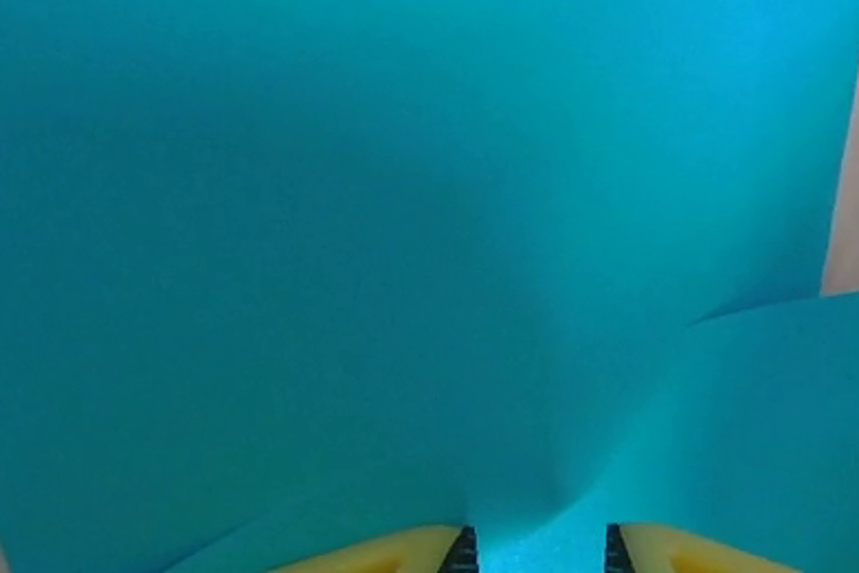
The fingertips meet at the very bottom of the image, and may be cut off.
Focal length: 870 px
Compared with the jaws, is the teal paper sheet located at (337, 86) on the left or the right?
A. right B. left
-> B. left
